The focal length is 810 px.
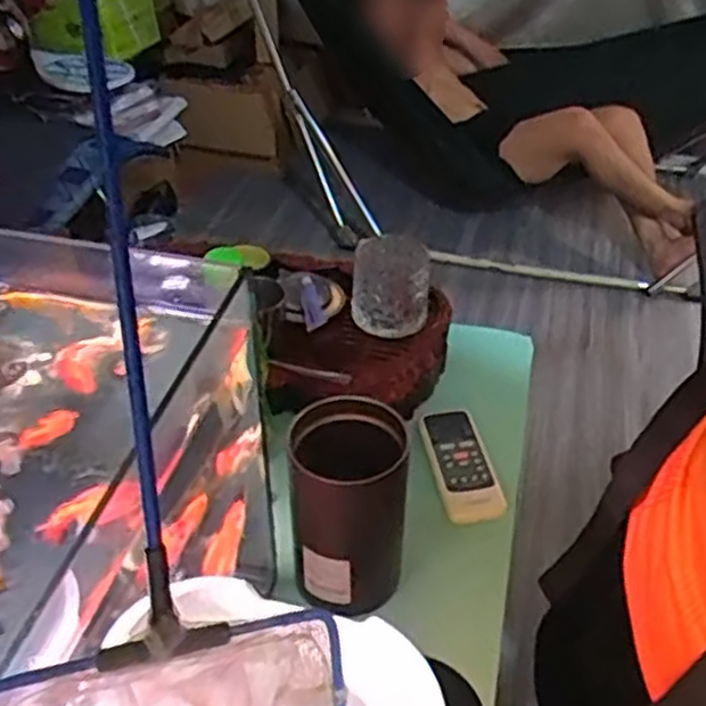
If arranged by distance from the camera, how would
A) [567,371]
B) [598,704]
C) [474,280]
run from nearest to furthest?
[598,704]
[567,371]
[474,280]

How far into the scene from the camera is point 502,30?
2700 mm

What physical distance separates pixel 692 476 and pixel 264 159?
2.440 metres

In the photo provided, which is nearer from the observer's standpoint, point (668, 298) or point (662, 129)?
point (668, 298)

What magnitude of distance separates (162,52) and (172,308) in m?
2.339

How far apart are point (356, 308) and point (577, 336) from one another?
1.432 metres

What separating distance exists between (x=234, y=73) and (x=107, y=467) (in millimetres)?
2480

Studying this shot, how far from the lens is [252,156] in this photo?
269.6cm

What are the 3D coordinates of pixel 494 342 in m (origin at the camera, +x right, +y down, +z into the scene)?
(0.161, -0.012, 0.907)

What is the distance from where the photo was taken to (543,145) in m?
2.233

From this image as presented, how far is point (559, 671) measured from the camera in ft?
2.258

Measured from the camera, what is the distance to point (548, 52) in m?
2.669

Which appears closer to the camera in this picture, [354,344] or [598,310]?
[354,344]

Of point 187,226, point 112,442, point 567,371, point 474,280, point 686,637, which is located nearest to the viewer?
point 686,637

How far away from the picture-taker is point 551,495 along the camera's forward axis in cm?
182.5

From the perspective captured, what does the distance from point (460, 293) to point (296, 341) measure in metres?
1.496

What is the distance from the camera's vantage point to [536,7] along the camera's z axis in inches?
104.30

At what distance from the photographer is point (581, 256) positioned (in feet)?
8.488

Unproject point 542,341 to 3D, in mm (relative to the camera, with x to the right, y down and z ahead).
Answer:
(514, -32, 2160)

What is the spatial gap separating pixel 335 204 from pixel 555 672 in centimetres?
205.9

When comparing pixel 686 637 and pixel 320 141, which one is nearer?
pixel 686 637

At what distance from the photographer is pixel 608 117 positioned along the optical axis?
94.13 inches

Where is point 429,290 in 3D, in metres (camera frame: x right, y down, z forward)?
(0.085, -0.068, 0.882)
